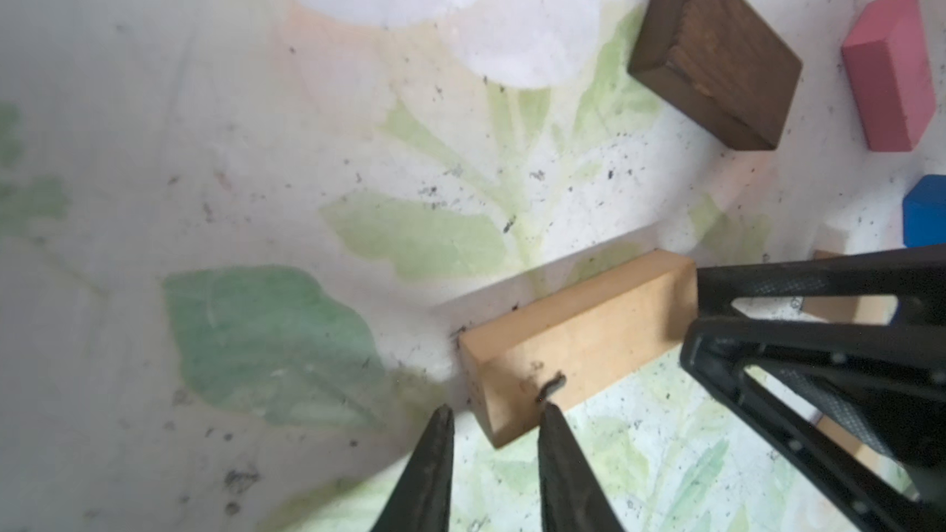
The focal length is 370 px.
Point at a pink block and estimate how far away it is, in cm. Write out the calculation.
Location: (885, 47)
Edges: (875, 0), (903, 151)
Span in the image = sqrt((903 - 875)^2 + (151 - 0)^2) = 154 px
Real span ≈ 6.5 cm
Depth = focal length * real span / span in the image = 370 * 6.5 / 154 = 15.6 cm
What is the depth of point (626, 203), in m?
0.118
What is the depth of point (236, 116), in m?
0.071
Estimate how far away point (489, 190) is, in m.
0.096
